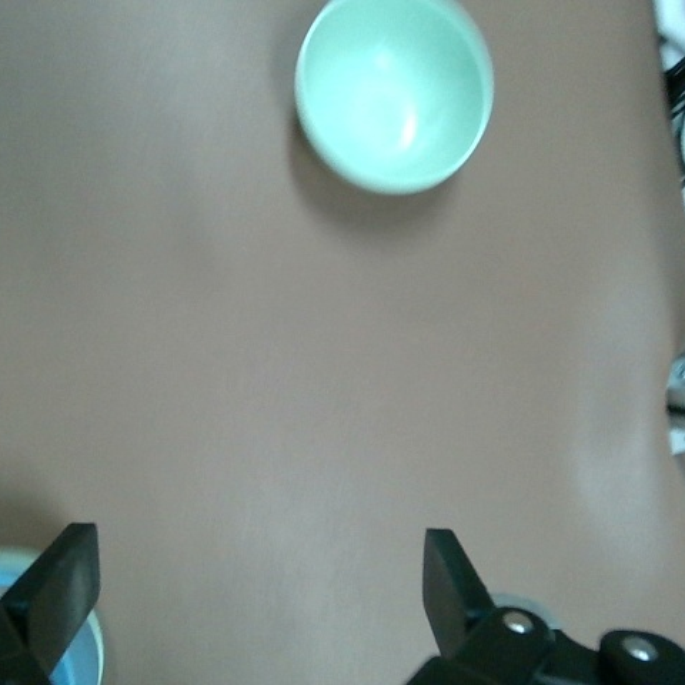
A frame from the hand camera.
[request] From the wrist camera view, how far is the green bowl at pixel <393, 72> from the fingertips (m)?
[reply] 0.364
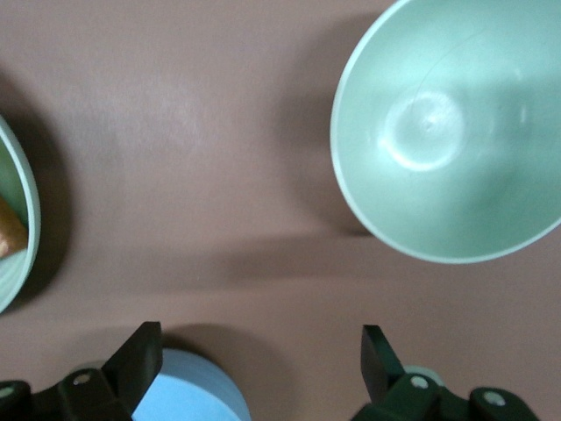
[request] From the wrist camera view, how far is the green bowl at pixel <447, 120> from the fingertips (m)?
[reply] 0.163
